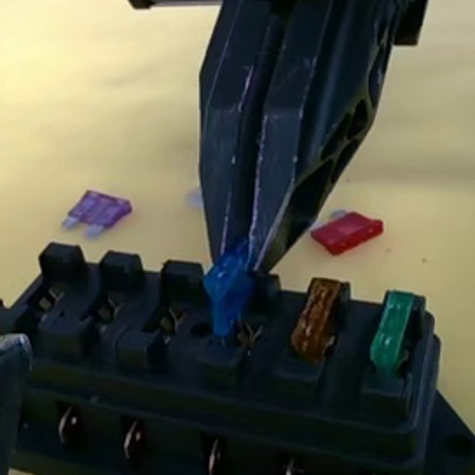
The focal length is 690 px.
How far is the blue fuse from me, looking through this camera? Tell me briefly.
134 mm.
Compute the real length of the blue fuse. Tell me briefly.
around 17 mm
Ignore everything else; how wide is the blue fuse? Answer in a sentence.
I'd estimate 10 mm.
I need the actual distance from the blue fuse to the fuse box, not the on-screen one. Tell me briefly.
Somewhere around 24 mm.
